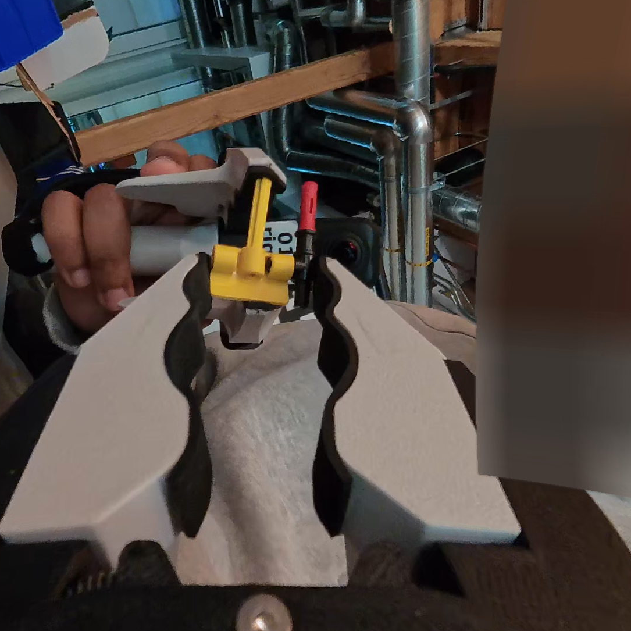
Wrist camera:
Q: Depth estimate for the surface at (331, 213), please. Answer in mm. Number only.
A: 4271
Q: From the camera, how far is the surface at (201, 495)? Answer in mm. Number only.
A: 72
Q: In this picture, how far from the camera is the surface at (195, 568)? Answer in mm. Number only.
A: 205
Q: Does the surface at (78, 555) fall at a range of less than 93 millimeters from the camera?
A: Yes
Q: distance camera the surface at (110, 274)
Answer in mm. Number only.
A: 228
